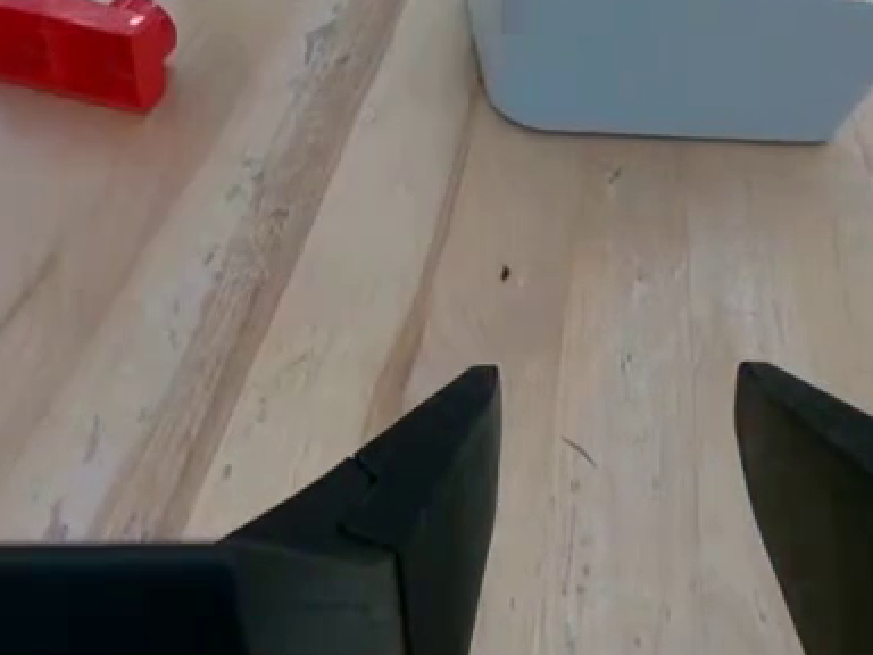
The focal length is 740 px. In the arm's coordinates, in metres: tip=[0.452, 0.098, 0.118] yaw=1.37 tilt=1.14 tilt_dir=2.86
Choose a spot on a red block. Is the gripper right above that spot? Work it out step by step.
Red block: at (64, 44)
Where the gripper would land: (505, 641)
Gap right in the image ≈ -0.171 m
Gap up in the image ≈ 0.171 m
Image right, in the arm's axes = (cos(yaw), sin(yaw)) = (cos(1.37), sin(1.37)) = (0.199, 0.980)
Image up, in the arm's axes = (-sin(yaw), cos(yaw)) = (-0.980, 0.199)
Move = gap right * image right + gap up * image up = -0.171 * (0.199, 0.980) + 0.171 * (-0.980, 0.199) = (-0.202, -0.134) m
New position = tip + move = (0.452, 0.098) + (-0.202, -0.134) = (0.250, -0.036) m
Length of the move = sqrt((-0.202)^2 + (-0.134)^2) = 0.242 m
Lined up (within 0.02 m)? 0.242 >= 0.02, so no
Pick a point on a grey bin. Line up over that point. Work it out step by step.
Grey bin: at (624, 53)
Where the gripper would land: (505, 641)
Gap right in the image ≈ 0.030 m
Gap up in the image ≈ 0.198 m
Image right, in the arm's axes = (cos(yaw), sin(yaw)) = (cos(1.37), sin(1.37)) = (0.199, 0.980)
Image up, in the arm's axes = (-sin(yaw), cos(yaw)) = (-0.980, 0.199)
Move = gap right * image right + gap up * image up = 0.030 * (0.199, 0.980) + 0.198 * (-0.980, 0.199) = (-0.188, 0.069) m
New position = tip + move = (0.452, 0.098) + (-0.188, 0.069) = (0.264, 0.167) m
Length of the move = sqrt((-0.188)^2 + 0.069^2) = 0.200 m
Lined up before moving (within 0.02 m)? 0.200 >= 0.02, so no
